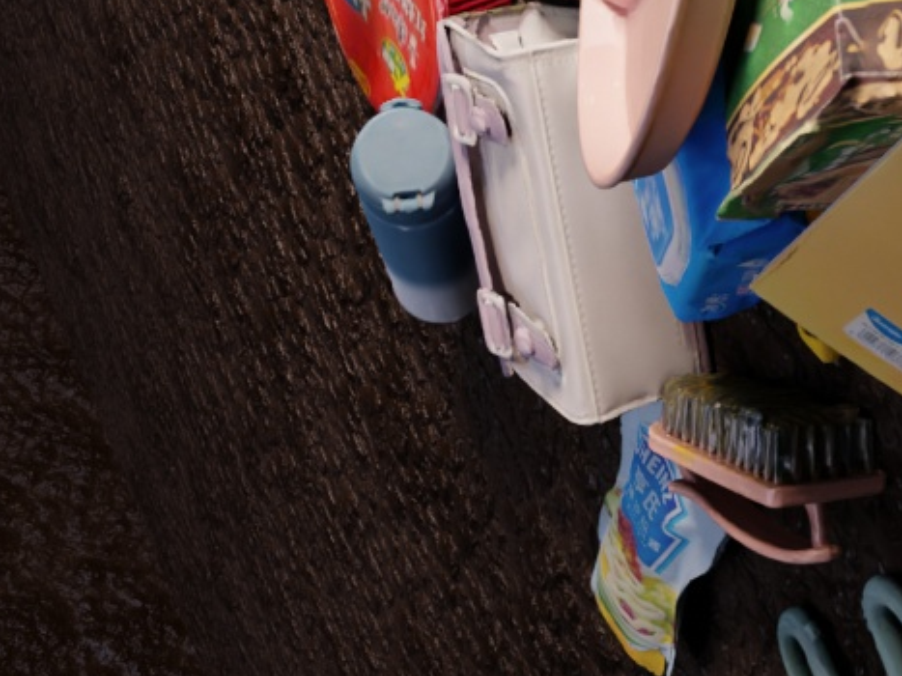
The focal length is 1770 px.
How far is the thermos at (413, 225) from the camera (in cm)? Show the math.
Edge pixels: (389, 101), (433, 323)
Actual size parallel to the image plane ≈ 13.4 cm
Size in the image = √((433 − 389)² + (323 − 101)²) = 226 px
Distance from the camera = focal length × actual size ÷ size in the image = 1770 × 13.4 ÷ 226 = 104.9 cm
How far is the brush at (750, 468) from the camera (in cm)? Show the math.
Edge pixels: (648, 447), (875, 449)
Actual size parallel to the image plane ≈ 10.8 cm
Size in the image = √((875 − 648)² + (449 − 447)²) = 227 px
Distance from the camera = focal length × actual size ÷ size in the image = 1770 × 10.8 ÷ 227 = 84.2 cm
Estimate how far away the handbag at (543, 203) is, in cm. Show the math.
Edge pixels: (457, 14), (614, 418)
Actual size parallel to the image plane ≈ 22.7 cm
Size in the image = √((614 − 457)² + (418 − 14)²) = 433 px
Distance from the camera = focal length × actual size ÷ size in the image = 1770 × 22.7 ÷ 433 = 92.8 cm
